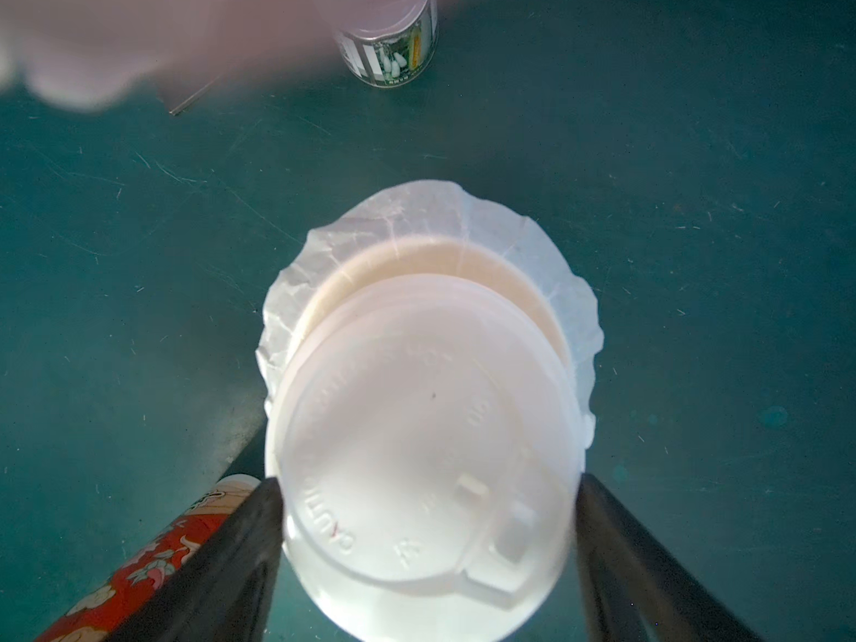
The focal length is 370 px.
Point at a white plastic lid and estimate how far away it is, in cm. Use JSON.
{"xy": [427, 430], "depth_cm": 8.8}
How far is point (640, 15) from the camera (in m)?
0.26
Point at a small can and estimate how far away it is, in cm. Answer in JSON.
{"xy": [387, 42], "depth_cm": 22.5}
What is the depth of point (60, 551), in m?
0.32
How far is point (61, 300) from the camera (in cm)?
30.5
